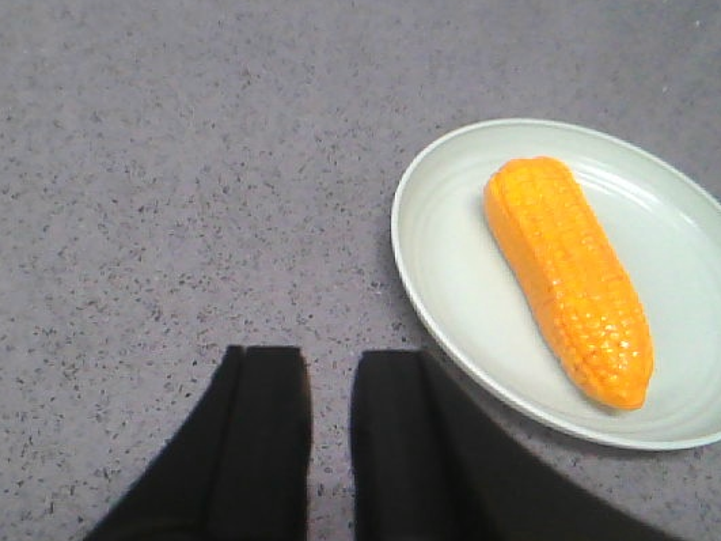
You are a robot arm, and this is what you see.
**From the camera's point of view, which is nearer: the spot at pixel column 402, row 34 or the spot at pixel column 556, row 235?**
The spot at pixel column 556, row 235.

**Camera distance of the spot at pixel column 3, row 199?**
32.1 cm.

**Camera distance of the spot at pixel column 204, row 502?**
7.3 cm.

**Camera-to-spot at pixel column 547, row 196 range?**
32.9 cm.

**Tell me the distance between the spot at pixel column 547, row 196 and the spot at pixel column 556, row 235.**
2.4 cm.

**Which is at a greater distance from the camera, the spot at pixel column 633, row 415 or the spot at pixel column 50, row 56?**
The spot at pixel column 50, row 56.

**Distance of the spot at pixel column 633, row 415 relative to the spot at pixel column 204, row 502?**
27.3 cm.

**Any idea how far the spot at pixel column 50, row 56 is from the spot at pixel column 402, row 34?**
23.5 cm.

